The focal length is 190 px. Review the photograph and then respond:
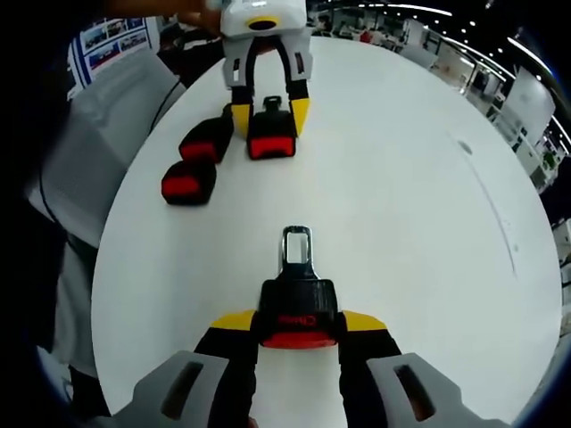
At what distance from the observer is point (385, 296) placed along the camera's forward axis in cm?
13.7

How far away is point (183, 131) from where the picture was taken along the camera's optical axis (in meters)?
0.25

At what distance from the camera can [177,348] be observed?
114 millimetres

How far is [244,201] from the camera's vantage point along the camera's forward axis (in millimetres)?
180

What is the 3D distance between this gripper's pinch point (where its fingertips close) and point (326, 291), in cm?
2.6

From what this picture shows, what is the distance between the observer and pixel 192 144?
0.18 m

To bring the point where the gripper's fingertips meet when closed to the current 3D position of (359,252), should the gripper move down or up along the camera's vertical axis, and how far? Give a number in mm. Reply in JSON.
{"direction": "up", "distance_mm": 35}

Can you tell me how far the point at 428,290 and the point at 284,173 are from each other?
19.0 cm

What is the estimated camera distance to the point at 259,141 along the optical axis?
18.4 centimetres

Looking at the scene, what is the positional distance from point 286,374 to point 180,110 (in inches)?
17.93

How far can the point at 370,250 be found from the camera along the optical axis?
0.16 m

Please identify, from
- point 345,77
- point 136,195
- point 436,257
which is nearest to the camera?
point 436,257

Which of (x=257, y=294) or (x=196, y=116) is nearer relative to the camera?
(x=257, y=294)

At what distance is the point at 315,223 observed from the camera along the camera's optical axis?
0.17 m

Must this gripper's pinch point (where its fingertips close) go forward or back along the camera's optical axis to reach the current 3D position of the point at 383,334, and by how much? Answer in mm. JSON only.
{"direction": "back", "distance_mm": 52}

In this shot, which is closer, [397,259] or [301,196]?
[397,259]

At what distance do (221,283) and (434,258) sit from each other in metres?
0.20

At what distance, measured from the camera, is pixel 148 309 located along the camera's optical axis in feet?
0.42

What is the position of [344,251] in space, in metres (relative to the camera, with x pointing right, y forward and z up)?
(0.045, 0.157, -0.026)

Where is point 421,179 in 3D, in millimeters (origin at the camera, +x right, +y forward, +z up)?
(166, 197, 54)

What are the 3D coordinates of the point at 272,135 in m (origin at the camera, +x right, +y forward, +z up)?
(-0.020, 0.182, 0.090)

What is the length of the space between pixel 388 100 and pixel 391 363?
43.9cm

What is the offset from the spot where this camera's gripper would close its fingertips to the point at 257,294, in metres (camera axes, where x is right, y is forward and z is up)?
(-0.031, 0.015, 0.004)

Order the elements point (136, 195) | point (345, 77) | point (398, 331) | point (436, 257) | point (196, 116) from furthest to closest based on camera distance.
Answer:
point (345, 77) > point (196, 116) > point (136, 195) > point (436, 257) > point (398, 331)

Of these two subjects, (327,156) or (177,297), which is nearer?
(177,297)

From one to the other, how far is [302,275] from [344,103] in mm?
300

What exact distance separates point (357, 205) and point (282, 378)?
16.9cm
